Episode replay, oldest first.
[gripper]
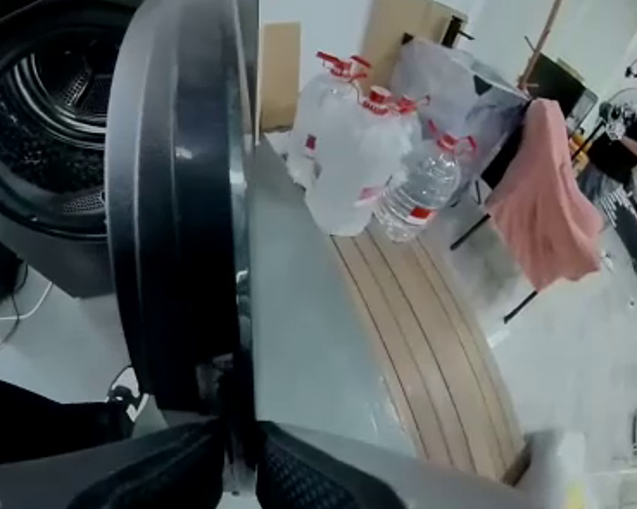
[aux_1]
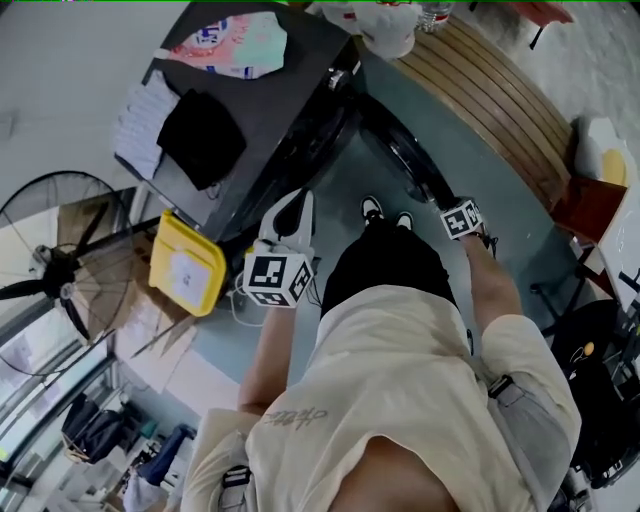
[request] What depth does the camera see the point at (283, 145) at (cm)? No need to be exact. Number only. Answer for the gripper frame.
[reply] 118
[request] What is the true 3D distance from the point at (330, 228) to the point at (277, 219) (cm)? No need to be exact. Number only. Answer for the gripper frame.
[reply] 23
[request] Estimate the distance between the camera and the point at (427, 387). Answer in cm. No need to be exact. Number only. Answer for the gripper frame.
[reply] 84
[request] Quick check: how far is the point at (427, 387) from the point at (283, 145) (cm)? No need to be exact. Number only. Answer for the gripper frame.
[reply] 112
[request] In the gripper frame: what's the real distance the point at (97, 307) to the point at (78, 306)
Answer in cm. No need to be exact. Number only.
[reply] 7
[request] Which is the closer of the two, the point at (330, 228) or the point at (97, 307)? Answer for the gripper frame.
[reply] point at (97, 307)
